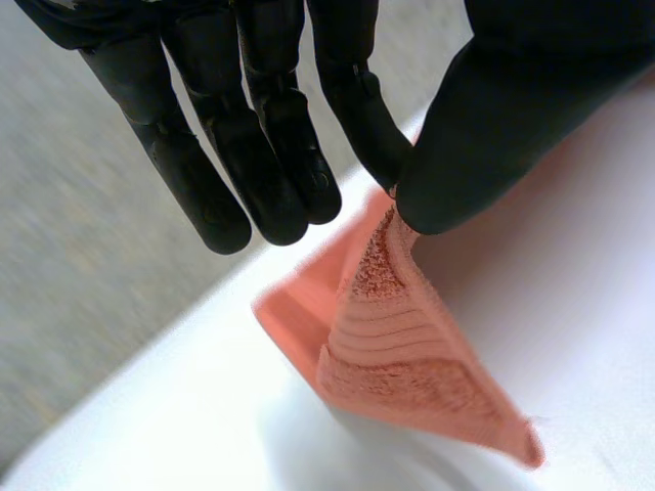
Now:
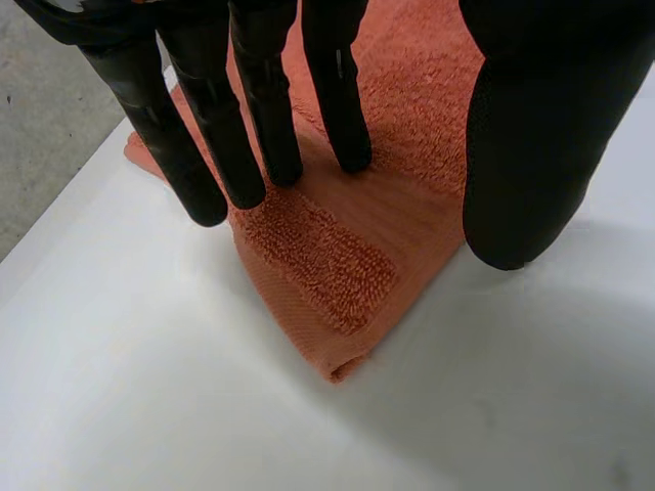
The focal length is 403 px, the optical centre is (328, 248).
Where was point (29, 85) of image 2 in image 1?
[189, 228]
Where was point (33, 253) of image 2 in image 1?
[155, 372]
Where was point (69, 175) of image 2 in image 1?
[196, 300]
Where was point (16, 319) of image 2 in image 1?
[132, 441]
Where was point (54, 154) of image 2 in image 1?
[191, 283]
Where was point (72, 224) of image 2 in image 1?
[193, 355]
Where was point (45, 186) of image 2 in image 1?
[176, 307]
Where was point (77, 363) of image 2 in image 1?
out of view
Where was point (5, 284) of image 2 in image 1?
[127, 397]
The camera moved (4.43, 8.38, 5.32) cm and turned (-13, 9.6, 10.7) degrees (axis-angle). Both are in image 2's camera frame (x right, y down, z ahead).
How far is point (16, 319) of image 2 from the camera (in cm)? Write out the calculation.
Match in image 1: (132, 441)
Lens distortion: small
Without the rotation = (132, 441) rotated by (13, -9.6, -10.7) degrees = (96, 388)
Shift in x = 96 − 16 = 80 px
Pixels from centre = 96 − 328 = -232 px
Depth = (focal length × move right − pixels from centre × move ahead) ÷ shift = (403 × 4.43 − (-232) × 5.32) ÷ 80 = (1785.29 − (-1234.24)) ÷ 80 = 3019.53 ÷ 80 = 37.7 cm
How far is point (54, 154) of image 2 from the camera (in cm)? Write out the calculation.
Match in image 1: (191, 283)
Lens distortion: small
Without the rotation = (191, 283) rotated by (13, -9.6, -10.7) degrees = (112, 224)
Shift in y = 224 − 154 = 70 px
Pixels from centre = 224 − 248 = -24 px
Depth = (focal length × move down − pixels from centre × move ahead) ÷ shift = (403 × 8.38 − (-24) × 5.32) ÷ 70 = (3377.14 − (-127.68)) ÷ 70 = 3504.82 ÷ 70 = 50.1 cm
